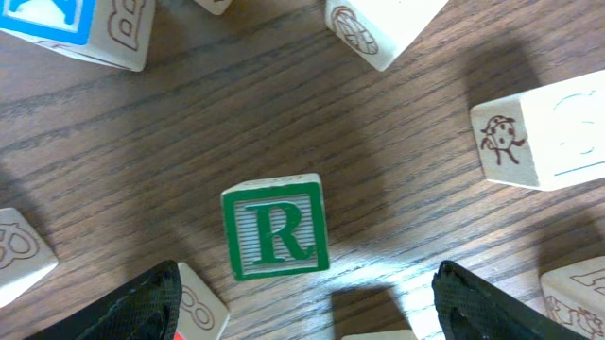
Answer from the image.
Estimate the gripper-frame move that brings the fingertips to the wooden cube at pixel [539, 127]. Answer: right by 6.9 cm / up by 4.5 cm / forward by 1.4 cm
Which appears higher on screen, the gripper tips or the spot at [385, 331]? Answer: the gripper tips
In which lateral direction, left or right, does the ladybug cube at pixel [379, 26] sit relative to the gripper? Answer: right
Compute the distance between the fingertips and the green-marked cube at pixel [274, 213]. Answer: 2.3 cm
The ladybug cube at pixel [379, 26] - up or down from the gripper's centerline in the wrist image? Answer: up
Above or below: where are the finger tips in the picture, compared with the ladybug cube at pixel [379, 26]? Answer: below
